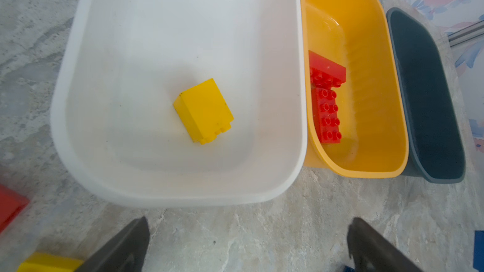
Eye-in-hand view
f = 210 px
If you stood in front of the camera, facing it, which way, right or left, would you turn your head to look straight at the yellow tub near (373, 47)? Left
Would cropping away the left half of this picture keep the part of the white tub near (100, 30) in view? No
